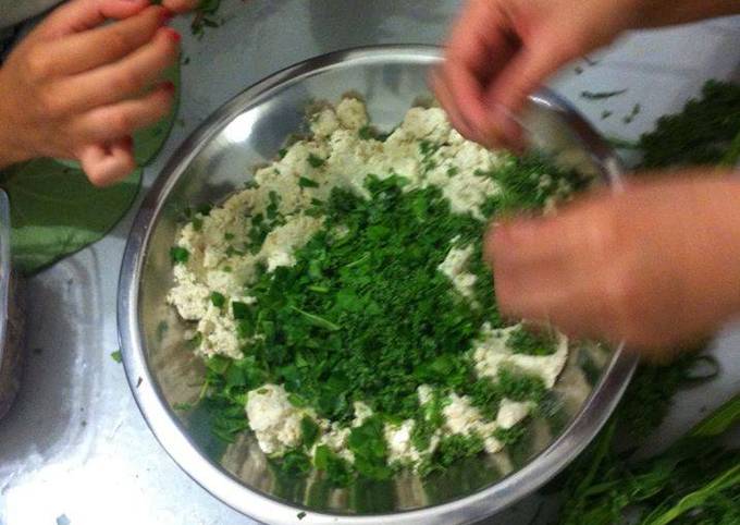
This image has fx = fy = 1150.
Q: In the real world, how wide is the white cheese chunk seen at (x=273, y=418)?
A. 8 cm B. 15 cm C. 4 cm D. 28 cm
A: C.
